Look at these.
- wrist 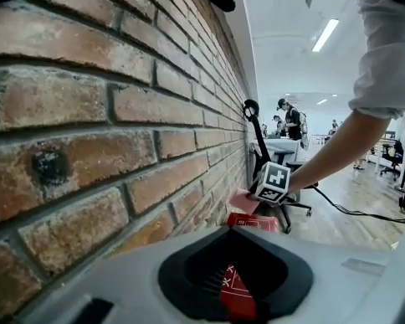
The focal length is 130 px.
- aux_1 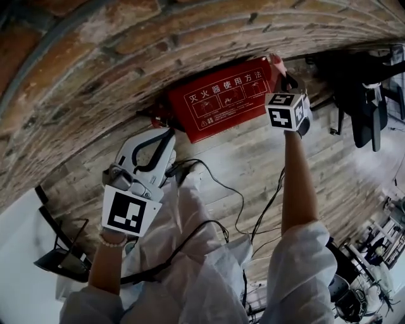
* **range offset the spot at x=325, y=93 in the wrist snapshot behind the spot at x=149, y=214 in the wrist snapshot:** 2.294 meters
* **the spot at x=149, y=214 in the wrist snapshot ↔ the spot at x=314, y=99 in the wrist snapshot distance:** 5.062 meters
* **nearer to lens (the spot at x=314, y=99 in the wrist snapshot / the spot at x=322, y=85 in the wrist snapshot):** The spot at x=322, y=85 in the wrist snapshot
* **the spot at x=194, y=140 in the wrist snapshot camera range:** 0.297 meters
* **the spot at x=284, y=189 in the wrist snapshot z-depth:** 0.253 meters
